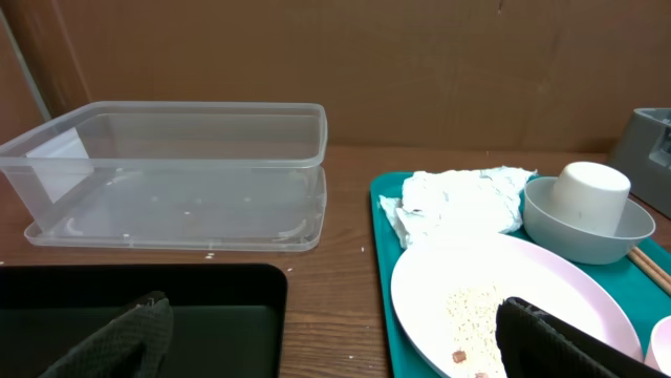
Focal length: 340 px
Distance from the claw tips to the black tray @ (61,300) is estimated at 305 millimeters.
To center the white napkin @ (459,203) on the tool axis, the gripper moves 140 millimeters right and 111 millimeters down.
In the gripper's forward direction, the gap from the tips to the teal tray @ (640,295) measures 171 millimeters.
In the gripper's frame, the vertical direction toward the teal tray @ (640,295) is down.
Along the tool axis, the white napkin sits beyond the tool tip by 269 millimeters.
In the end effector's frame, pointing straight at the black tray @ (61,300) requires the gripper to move down.
